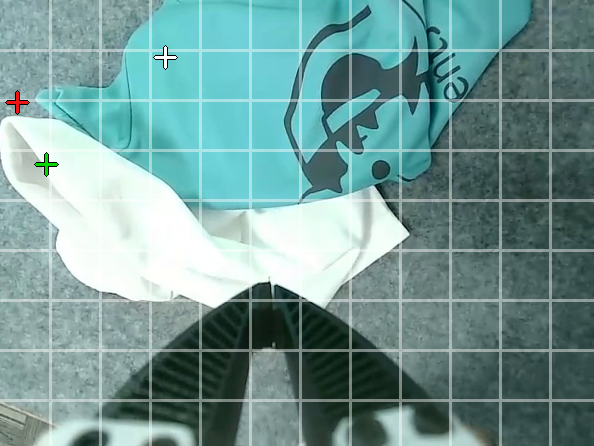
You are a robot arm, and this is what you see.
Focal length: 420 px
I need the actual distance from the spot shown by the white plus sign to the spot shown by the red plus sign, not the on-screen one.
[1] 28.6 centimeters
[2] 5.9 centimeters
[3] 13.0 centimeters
[3]
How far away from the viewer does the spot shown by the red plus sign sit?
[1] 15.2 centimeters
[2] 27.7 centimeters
[2]
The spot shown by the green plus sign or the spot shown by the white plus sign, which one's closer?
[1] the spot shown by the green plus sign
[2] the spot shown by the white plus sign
[1]
